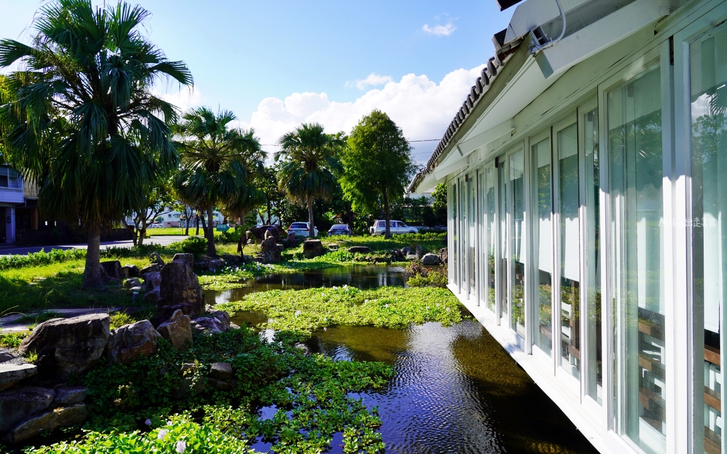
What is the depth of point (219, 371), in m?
5.238
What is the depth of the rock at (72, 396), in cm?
458.6
